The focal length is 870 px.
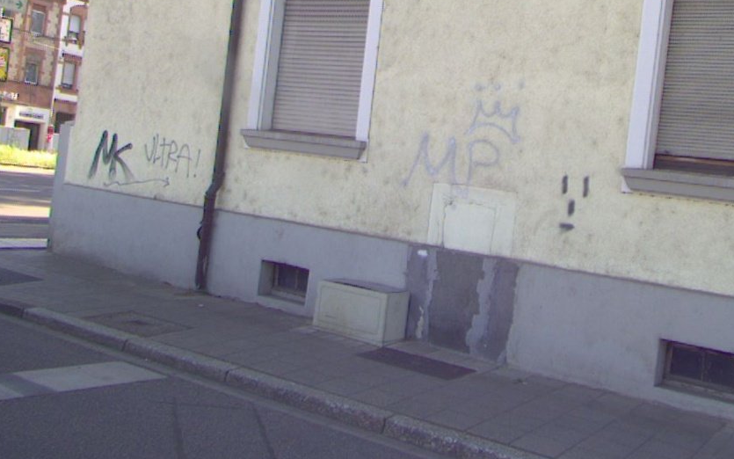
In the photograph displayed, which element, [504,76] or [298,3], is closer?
[504,76]

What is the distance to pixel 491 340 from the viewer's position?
23.9 ft

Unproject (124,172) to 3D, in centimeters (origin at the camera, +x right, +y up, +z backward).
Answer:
(-275, 63, -1002)

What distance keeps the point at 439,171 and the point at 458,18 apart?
131 cm

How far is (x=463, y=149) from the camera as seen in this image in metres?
7.55

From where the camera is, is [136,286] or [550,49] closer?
[550,49]

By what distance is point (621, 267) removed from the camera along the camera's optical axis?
6.76 m

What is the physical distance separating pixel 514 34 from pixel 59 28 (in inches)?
2601

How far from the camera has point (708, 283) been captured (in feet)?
20.9

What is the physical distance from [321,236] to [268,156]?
107 centimetres

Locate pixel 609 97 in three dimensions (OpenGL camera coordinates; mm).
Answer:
(1946, 1017, -6808)

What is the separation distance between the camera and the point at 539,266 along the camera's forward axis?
23.3 ft

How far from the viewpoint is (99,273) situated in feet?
32.4

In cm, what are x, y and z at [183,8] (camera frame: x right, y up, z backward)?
(-201, 234, -956)

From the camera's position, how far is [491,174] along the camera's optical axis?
740 cm

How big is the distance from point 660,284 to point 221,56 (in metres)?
5.11

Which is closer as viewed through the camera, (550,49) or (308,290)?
(550,49)

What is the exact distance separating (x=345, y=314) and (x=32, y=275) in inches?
147

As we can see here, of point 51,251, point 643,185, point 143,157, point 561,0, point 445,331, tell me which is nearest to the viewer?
point 643,185

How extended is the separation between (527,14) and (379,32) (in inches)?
60.0

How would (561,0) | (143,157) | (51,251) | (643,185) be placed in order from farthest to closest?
1. (51,251)
2. (143,157)
3. (561,0)
4. (643,185)

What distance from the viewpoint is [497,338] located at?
726 centimetres

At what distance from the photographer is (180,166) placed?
9524 millimetres
